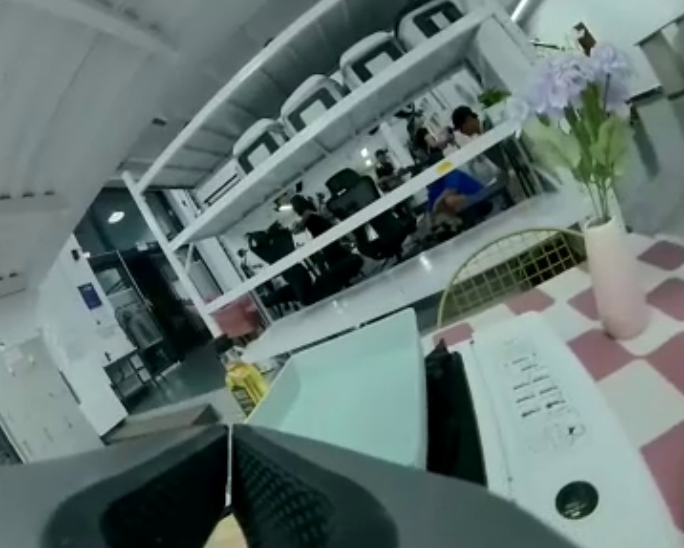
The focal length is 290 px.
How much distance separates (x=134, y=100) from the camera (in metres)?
1.722

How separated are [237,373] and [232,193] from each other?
111.0 cm

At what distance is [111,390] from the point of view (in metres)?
2.978

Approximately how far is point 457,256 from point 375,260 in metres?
1.335

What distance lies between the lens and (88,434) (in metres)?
2.353

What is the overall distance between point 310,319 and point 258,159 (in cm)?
92.6

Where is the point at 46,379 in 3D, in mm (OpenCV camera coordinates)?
(-3529, 1352, 2183)

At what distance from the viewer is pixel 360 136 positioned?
1669 mm

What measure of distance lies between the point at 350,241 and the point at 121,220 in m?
5.190

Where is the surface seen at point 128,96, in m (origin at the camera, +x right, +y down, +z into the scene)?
(-1.586, -1.514, 1.696)

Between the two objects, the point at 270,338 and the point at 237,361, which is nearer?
the point at 237,361

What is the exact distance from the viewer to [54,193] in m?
1.910

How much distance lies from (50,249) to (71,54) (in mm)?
2518

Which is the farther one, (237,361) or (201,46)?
(201,46)

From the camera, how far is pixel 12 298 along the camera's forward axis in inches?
86.18

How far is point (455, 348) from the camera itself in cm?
31.9

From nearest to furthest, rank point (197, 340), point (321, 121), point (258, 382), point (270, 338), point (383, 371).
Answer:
point (383, 371), point (258, 382), point (321, 121), point (270, 338), point (197, 340)

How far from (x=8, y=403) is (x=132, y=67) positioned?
3892 mm

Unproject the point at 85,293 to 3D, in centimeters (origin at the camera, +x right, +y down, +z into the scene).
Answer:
(-395.9, 27.8, 331.5)

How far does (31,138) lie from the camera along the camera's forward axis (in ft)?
4.044

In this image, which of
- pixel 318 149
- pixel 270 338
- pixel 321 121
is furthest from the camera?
pixel 270 338

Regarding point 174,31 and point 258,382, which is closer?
point 258,382

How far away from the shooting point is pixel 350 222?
124.1 cm
